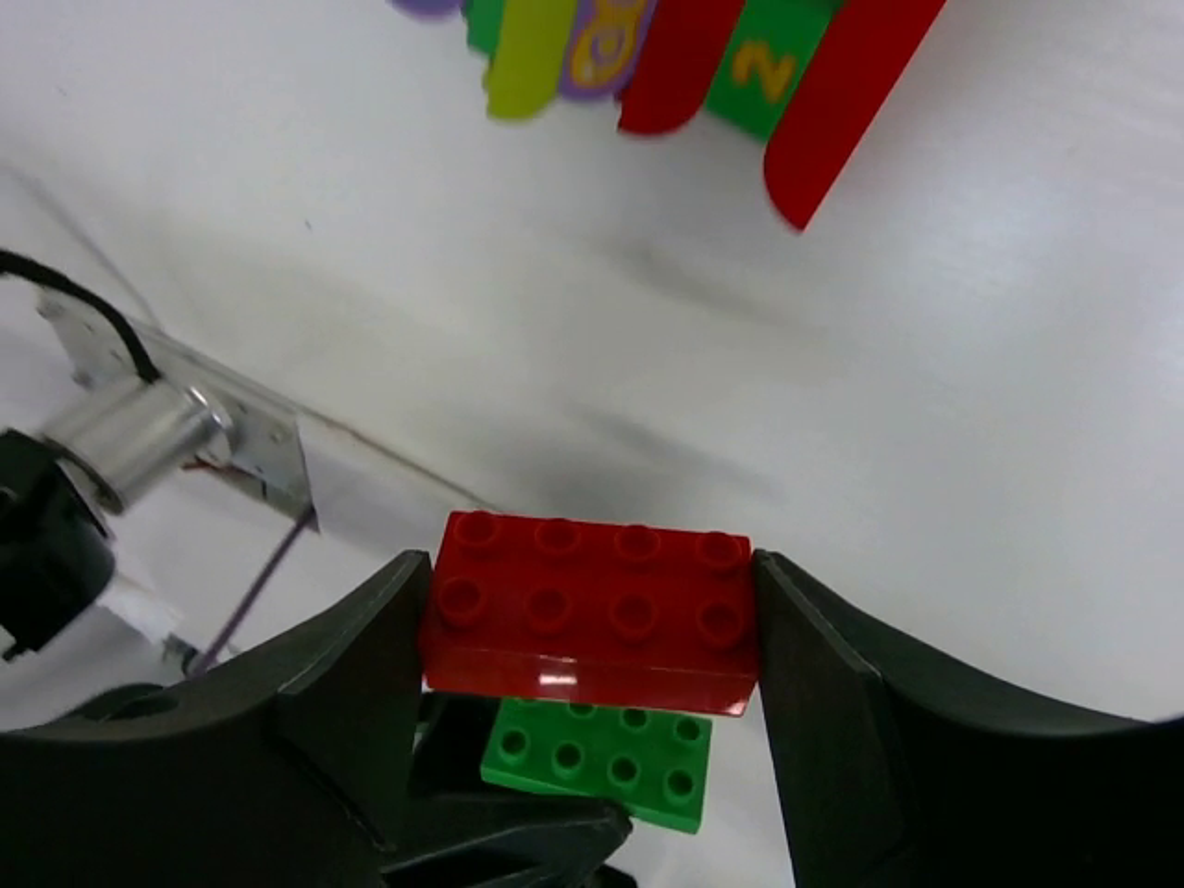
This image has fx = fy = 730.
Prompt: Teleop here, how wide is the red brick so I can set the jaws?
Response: 3.5 centimetres

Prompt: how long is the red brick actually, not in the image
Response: 6.0 centimetres

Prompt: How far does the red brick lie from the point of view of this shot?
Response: 13.8 centimetres

